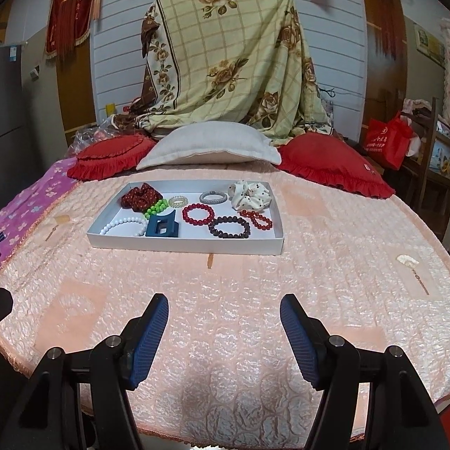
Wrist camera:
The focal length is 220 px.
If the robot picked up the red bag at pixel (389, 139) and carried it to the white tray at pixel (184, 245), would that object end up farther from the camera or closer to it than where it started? closer
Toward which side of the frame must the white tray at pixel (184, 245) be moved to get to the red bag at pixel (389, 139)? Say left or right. right
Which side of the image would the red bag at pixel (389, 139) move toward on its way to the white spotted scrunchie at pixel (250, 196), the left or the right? left
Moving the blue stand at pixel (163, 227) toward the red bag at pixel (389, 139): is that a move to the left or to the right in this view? right
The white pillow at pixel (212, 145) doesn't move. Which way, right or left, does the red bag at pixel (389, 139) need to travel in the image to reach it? left
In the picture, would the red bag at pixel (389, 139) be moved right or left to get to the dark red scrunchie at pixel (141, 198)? left
